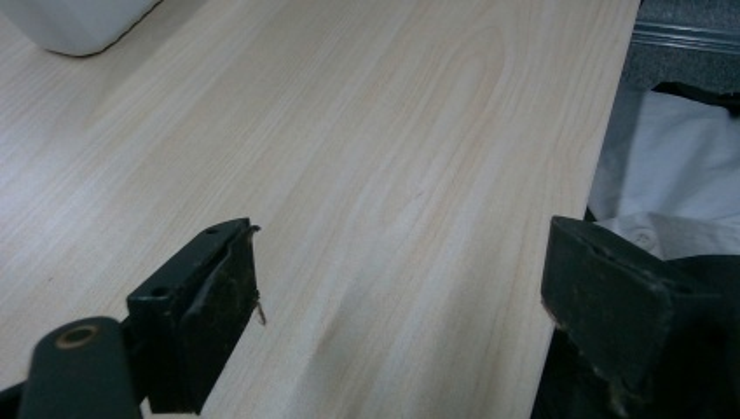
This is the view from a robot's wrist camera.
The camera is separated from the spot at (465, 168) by 15.2 centimeters.
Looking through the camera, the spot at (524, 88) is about 17.0 centimeters away.
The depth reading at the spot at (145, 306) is 6.1 centimeters.
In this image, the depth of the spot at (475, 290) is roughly 12.7 centimeters.
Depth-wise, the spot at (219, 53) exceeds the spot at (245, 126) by 3.4 centimeters.
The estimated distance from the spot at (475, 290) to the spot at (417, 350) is 2.8 centimeters.
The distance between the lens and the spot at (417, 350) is 12.0 centimeters.
